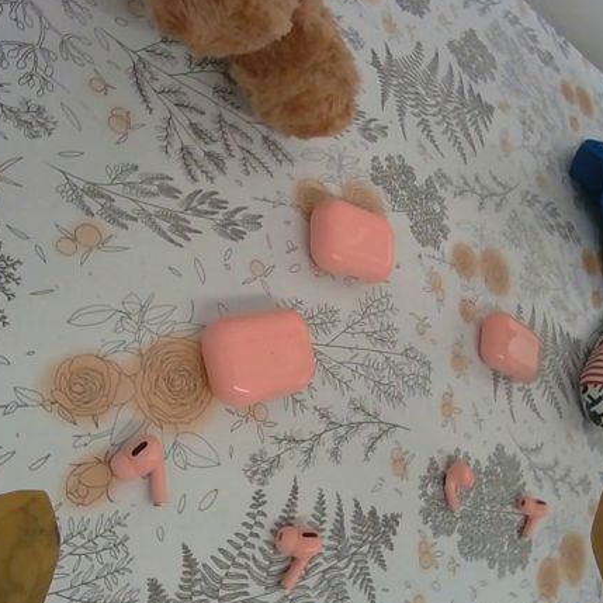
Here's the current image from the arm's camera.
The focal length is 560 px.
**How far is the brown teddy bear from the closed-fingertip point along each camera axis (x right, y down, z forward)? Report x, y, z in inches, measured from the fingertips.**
[-0.8, -5.9, 5.0]

